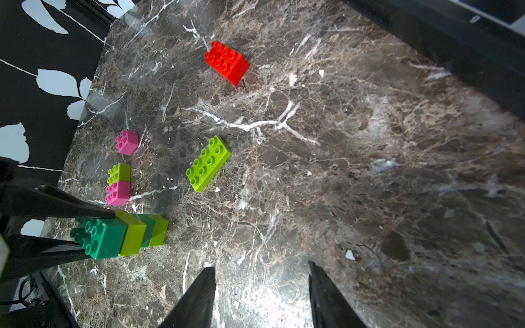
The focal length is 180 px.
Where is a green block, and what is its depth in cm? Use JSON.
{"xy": [121, 236], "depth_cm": 19.2}
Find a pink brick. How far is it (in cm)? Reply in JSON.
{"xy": [127, 142], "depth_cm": 33.1}
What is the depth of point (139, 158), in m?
0.333
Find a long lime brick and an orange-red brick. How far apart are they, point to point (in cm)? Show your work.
Long lime brick: pixel (208, 163), depth ~ 22.2 cm
Orange-red brick: pixel (226, 63), depth ~ 23.5 cm
Gap across the image ~ 12.2 cm
Depth gap = 23.5 - 22.2 = 1.3 cm
Straight-line distance = sqrt(gap across the image**2 + depth gap**2) = sqrt(12.2**2 + 1.3**2) = 12.3 cm
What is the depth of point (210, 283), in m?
0.086
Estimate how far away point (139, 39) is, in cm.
46.2
